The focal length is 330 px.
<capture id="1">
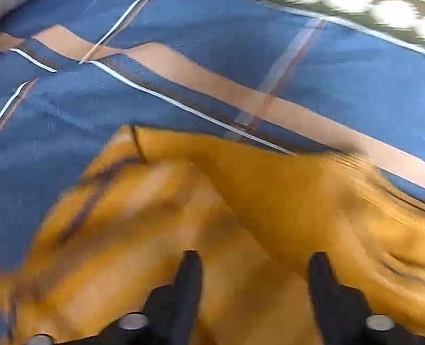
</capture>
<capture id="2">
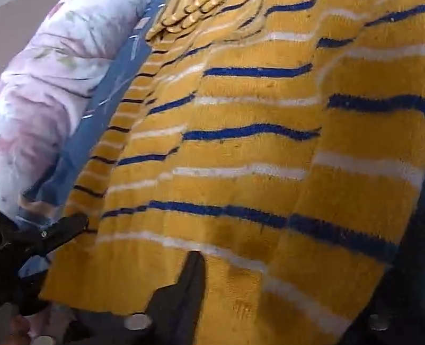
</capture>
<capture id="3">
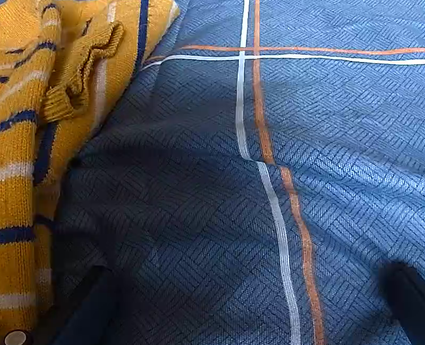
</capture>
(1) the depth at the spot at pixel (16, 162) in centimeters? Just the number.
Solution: 10.2
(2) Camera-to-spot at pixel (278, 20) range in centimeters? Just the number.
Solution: 19.2
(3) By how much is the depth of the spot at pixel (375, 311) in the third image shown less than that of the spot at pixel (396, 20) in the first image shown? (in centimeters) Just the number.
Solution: 21.2
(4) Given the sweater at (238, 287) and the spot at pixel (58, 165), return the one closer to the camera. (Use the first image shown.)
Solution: sweater at (238, 287)
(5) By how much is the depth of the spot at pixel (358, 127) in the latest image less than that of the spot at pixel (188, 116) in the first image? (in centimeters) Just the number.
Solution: 13.3
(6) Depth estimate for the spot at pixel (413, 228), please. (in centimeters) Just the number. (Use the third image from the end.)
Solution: 20.7
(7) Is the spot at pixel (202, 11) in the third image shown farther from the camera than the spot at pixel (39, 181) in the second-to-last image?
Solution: no
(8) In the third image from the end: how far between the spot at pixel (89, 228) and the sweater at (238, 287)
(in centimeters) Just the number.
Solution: 9.9
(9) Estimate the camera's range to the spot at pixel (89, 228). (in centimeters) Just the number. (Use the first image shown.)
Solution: 19.5
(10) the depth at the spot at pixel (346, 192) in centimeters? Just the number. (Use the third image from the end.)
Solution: 22.0
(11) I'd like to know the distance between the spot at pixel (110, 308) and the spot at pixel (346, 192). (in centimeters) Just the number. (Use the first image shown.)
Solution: 17.5
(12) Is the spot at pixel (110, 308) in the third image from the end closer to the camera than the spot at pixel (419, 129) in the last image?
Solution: no
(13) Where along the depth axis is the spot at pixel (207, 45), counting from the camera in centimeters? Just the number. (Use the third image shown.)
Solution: 18.0
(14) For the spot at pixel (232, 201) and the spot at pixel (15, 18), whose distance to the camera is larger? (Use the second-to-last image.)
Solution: spot at pixel (15, 18)
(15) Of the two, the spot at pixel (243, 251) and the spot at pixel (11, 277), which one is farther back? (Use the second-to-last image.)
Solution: spot at pixel (11, 277)
